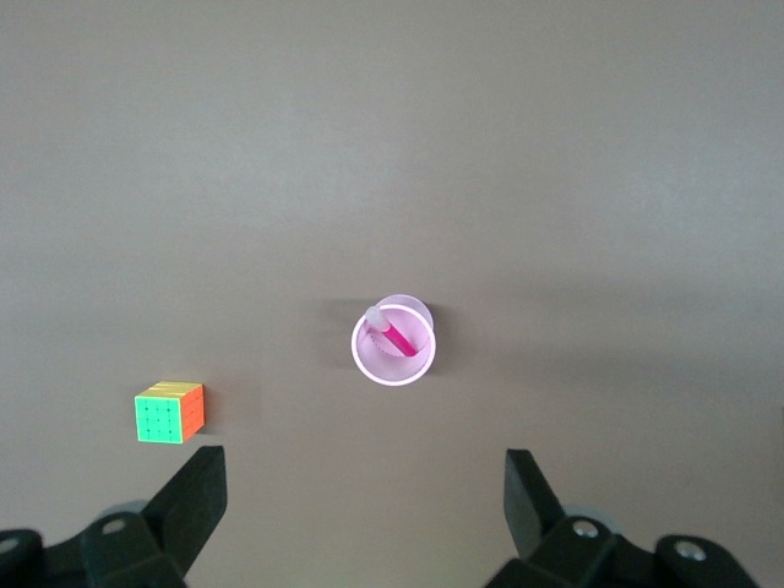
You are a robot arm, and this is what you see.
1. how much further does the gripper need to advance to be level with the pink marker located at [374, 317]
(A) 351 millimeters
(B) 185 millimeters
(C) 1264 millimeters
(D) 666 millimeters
(A) 351 millimeters
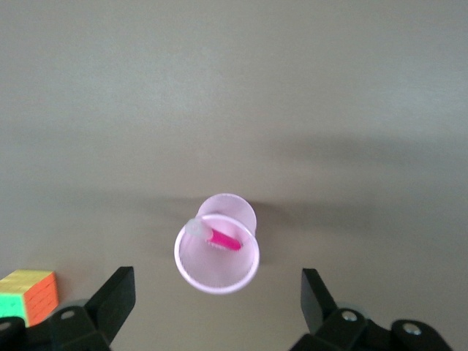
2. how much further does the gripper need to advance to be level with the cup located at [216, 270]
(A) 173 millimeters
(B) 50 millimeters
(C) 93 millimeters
(A) 173 millimeters
